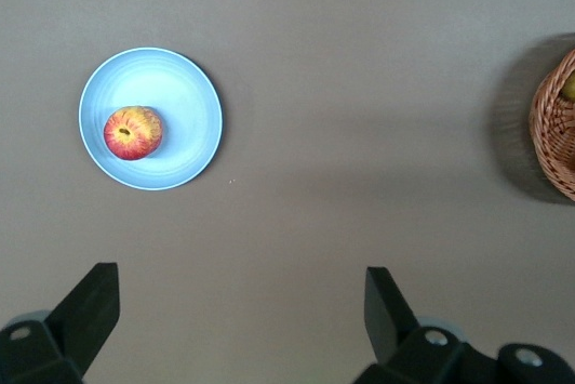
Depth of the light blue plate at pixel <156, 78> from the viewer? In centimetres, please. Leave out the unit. 59.0
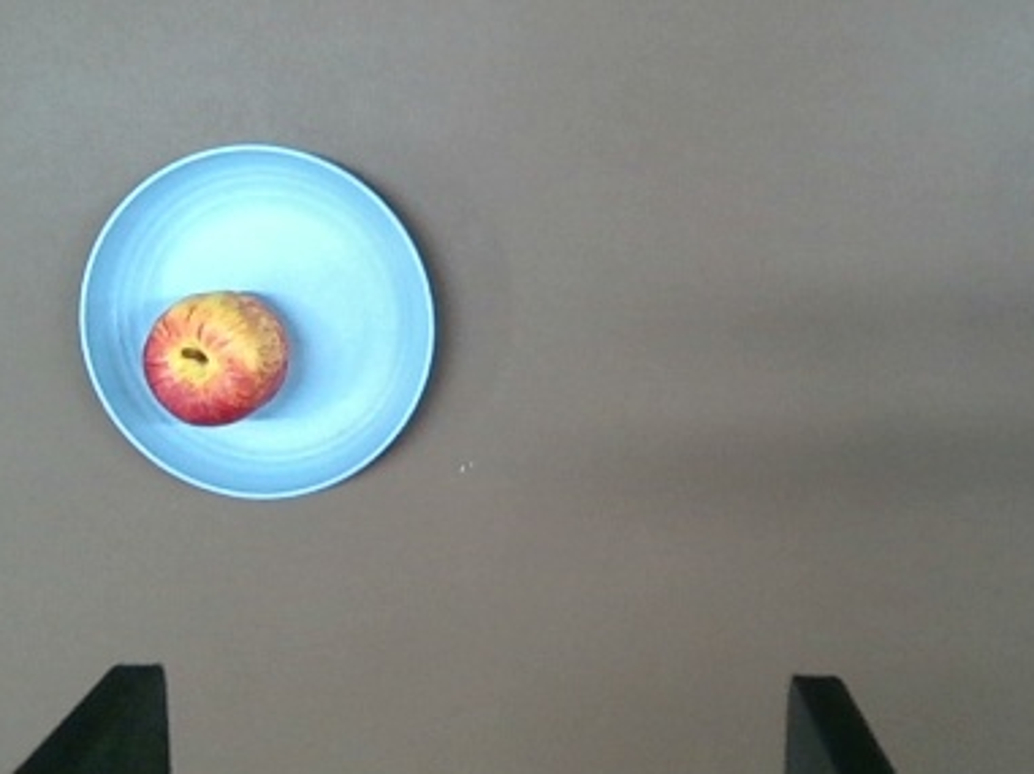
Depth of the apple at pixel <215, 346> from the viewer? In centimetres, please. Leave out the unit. 54.6
